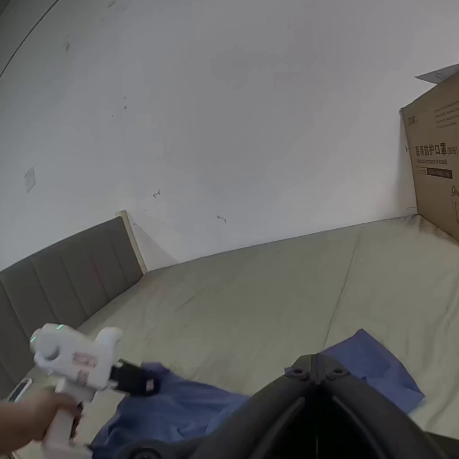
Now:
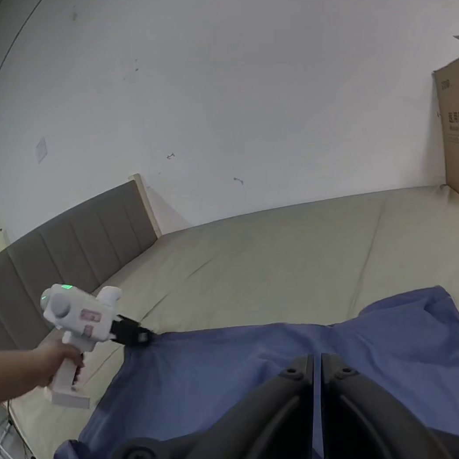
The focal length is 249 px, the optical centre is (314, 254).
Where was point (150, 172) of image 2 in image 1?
[136, 209]
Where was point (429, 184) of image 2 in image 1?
[401, 214]
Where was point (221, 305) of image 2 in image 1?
[210, 334]
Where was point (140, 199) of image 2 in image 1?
[127, 235]
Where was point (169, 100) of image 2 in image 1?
[155, 139]
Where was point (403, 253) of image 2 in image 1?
[376, 280]
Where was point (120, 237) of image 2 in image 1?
[107, 272]
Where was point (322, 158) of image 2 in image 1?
[299, 196]
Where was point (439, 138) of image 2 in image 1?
[409, 171]
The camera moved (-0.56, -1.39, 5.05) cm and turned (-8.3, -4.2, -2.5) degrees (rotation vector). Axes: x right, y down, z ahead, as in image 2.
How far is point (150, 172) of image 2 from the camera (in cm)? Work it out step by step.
In image 1: (136, 209)
Lens distortion: too large to triangulate
Depth: about 110.2 cm
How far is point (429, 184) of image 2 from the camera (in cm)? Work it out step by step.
In image 1: (401, 214)
Lens distortion: too large to triangulate
Depth: about 99.8 cm
